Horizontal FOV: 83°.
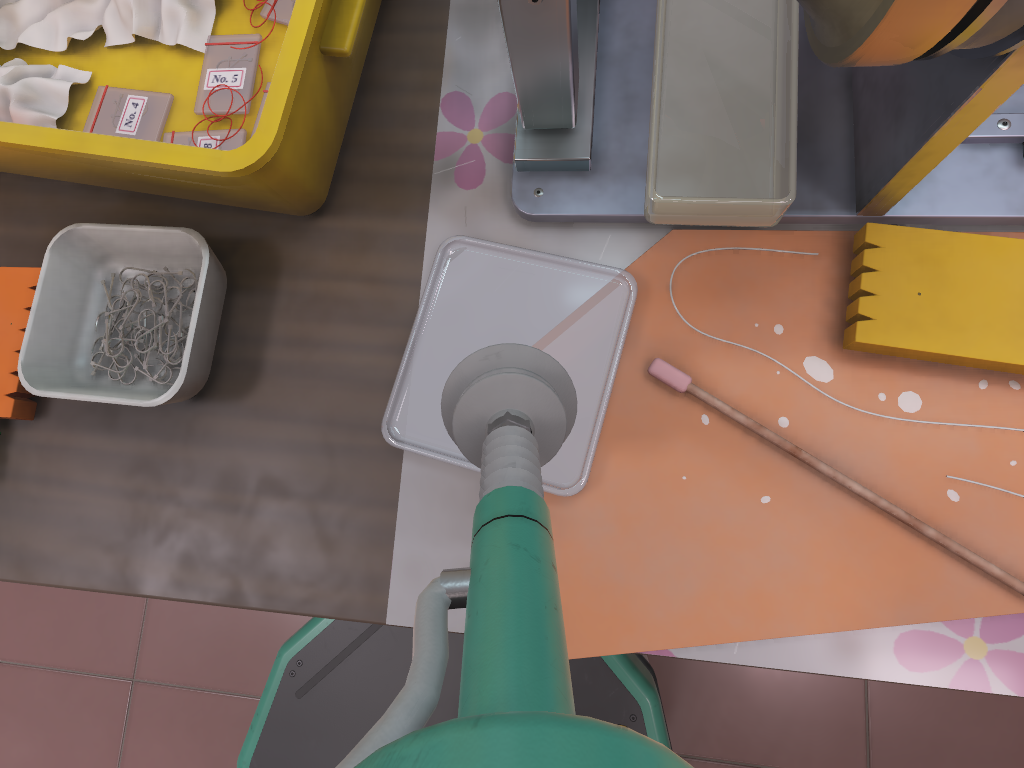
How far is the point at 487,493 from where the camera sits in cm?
13.6

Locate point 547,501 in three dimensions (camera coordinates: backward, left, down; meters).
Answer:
(-0.242, -0.015, 0.049)

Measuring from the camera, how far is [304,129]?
243 mm

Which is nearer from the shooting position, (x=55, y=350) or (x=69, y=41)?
(x=55, y=350)

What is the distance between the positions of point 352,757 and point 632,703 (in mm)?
700

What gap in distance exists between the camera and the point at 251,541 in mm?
258

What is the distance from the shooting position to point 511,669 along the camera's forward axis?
8.5 centimetres

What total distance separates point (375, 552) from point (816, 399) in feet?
0.640

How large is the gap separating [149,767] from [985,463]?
1280 millimetres

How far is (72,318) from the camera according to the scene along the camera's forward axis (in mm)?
278

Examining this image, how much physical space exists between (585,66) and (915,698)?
1023mm

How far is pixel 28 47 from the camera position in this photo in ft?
1.063

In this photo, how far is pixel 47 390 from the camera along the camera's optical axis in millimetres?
255

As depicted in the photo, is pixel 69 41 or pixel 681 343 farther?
pixel 69 41

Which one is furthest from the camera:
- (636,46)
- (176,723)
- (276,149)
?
(176,723)

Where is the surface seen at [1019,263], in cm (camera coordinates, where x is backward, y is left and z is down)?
(-22.0, -19.3, -4.6)

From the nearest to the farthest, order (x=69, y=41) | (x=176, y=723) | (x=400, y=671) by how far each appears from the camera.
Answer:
1. (x=69, y=41)
2. (x=400, y=671)
3. (x=176, y=723)

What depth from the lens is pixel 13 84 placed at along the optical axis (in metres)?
0.296

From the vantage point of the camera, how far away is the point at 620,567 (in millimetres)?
233

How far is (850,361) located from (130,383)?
0.321 metres

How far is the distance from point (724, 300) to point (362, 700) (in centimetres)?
70.0

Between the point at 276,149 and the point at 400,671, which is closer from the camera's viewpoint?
the point at 276,149

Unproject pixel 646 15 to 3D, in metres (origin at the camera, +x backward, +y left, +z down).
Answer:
(-0.269, -0.063, -0.172)
